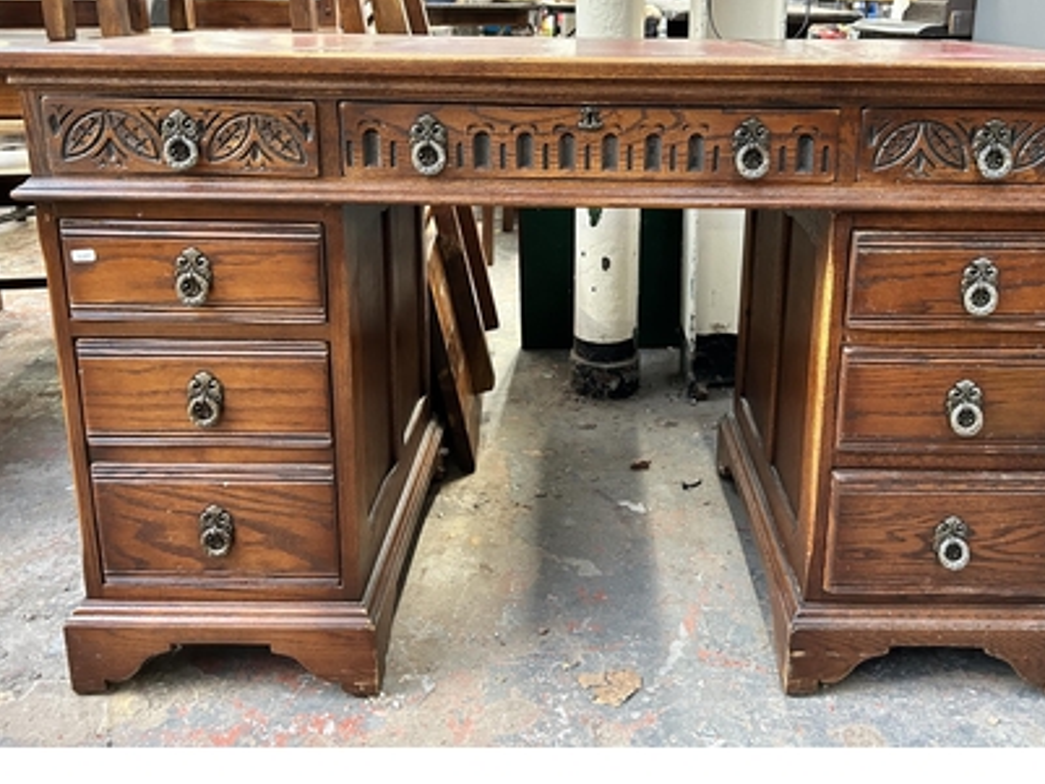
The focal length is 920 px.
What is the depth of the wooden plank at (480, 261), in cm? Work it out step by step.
Edge pixels: (464, 206), (494, 330)
True size ≈ 33.2 cm
Size in pixels = √((494 − 464)² + (330 − 206)²) = 128 px
Depth = focal length × true size ÷ size in pixels = 920 × 33.2 ÷ 128 = 238.6 cm
